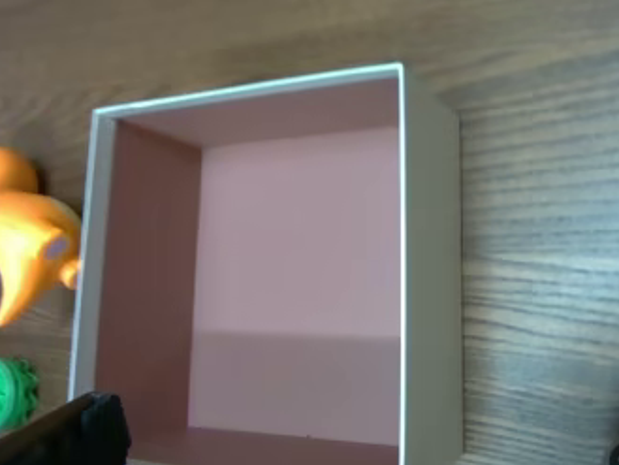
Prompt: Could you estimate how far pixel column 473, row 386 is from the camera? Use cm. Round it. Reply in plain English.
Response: Pixel column 473, row 386 lies at roughly 33cm from the camera.

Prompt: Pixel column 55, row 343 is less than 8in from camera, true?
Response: No

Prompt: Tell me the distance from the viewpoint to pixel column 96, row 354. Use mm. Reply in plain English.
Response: From where the picture was taken, pixel column 96, row 354 is about 356mm away.

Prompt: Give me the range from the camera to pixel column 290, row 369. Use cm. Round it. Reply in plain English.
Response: The camera is separated from pixel column 290, row 369 by 39cm.

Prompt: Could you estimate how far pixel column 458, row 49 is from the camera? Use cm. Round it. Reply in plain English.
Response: The z-distance from the camera to pixel column 458, row 49 is 35cm.

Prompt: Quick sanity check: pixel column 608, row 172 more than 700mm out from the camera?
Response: No

